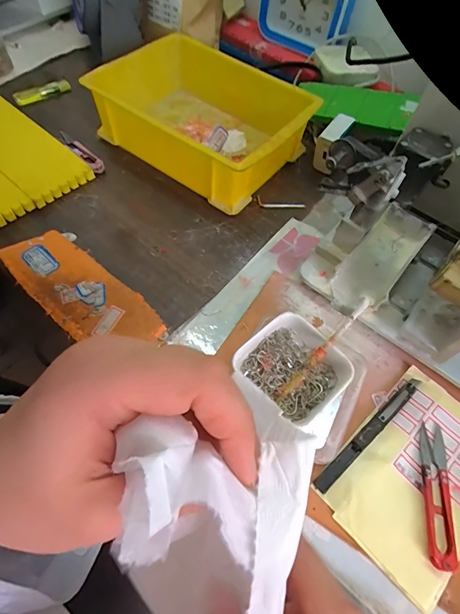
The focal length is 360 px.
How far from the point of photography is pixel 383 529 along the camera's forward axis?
0.269 metres

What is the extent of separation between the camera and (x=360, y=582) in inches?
10.01

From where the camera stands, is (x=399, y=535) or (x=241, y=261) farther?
(x=241, y=261)

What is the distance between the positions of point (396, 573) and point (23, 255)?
42.7cm

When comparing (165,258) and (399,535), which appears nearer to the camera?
(399,535)

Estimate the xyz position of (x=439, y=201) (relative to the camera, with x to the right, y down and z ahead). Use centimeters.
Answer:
(23.1, -11.7, 39.5)

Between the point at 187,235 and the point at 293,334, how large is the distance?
0.567 ft

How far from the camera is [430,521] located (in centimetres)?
27.2

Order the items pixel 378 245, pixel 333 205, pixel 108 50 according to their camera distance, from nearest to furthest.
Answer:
1. pixel 378 245
2. pixel 333 205
3. pixel 108 50

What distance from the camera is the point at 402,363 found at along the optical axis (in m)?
0.341

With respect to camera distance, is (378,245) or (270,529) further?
(378,245)

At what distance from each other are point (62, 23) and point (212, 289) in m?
0.635

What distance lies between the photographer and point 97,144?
19.74 inches

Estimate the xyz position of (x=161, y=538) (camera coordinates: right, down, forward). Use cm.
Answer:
(-2.0, 6.8, 10.5)

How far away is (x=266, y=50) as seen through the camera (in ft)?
1.950

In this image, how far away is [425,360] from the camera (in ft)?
1.072

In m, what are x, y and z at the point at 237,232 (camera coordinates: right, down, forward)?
(0.009, -0.087, 0.422)

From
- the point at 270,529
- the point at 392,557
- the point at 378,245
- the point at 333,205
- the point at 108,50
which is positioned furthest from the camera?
the point at 108,50

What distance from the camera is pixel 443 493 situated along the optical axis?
27.9cm

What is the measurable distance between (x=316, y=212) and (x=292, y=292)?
0.417 feet

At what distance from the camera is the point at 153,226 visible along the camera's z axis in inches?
16.51

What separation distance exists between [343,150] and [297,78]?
37.0cm

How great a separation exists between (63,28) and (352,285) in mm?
711
